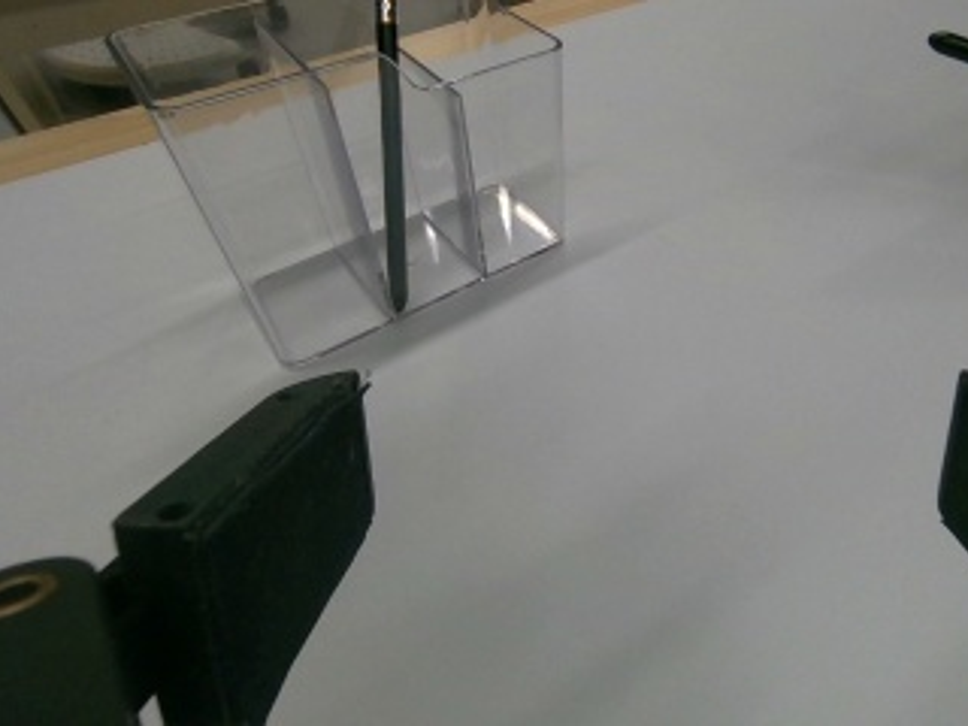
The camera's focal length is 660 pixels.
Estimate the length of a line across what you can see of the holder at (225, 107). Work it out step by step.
Real span: about 12.6 cm
Opposite edges: (201, 203), (551, 36)
Span in pixels = sqrt((551 - 201)^2 + (203 - 36)^2) = 388 px
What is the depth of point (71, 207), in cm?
30.5
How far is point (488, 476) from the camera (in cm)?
20.9
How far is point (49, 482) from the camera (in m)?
0.20
